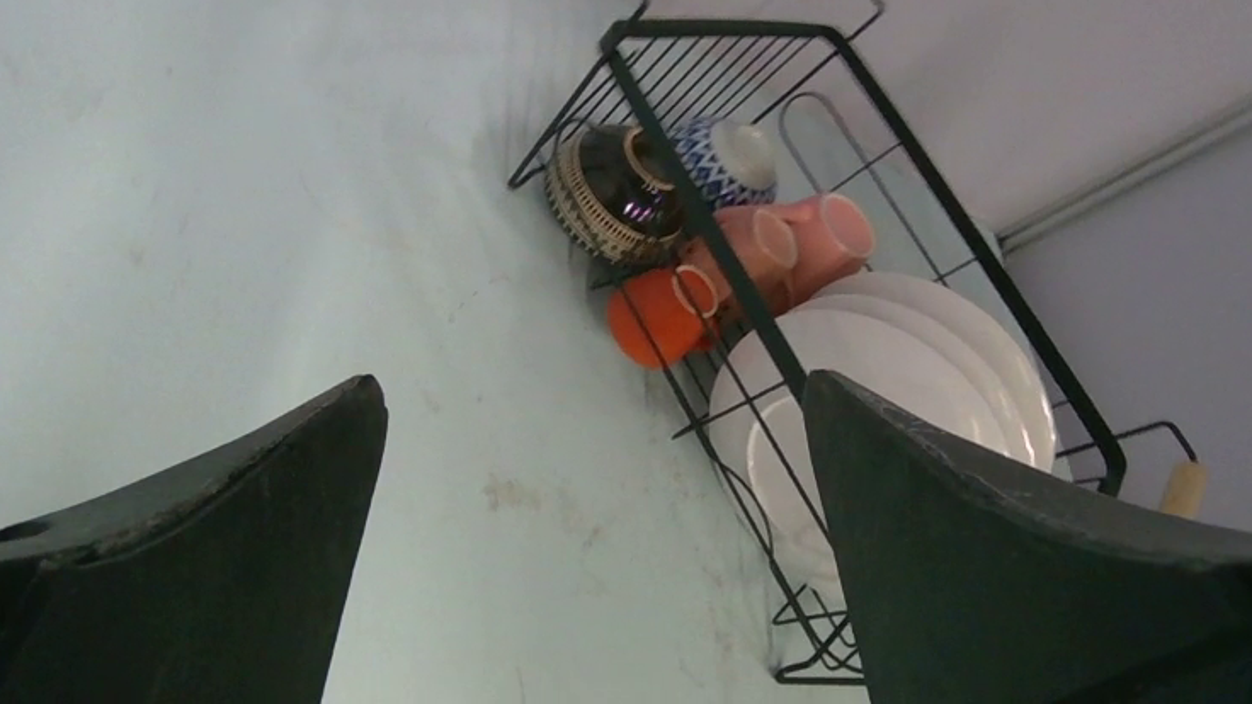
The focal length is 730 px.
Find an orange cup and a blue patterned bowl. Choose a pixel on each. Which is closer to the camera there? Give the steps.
Orange cup: pixel (660, 303), depth ≈ 47.3 cm
Blue patterned bowl: pixel (727, 150), depth ≈ 59.7 cm
Depths: 47.3 < 59.7
Closer to the camera: orange cup
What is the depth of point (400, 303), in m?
0.447
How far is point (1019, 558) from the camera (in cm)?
7.2
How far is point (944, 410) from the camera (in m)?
0.387
